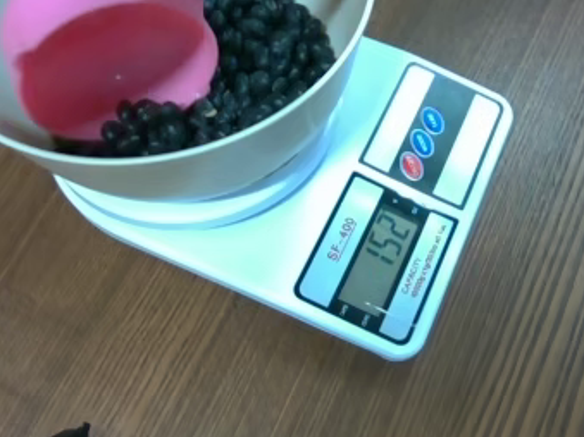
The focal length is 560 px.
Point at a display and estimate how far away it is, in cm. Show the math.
Pixel: (371, 281)
Edge pixels: (358, 307), (400, 213)
Size in the image = √((400 − 358)² + (307 − 213)²) = 103 px
Real size ≈ 5.0 cm
Depth = focal length × real size / size in the image = 560 × 5.0 / 103 = 27.2 cm
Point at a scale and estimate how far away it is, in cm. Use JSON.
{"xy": [336, 240], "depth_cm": 25.7}
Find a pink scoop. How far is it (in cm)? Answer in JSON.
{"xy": [105, 31], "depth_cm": 20.7}
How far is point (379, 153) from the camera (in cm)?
27.4
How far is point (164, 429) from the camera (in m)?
0.247
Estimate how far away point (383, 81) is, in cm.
28.7
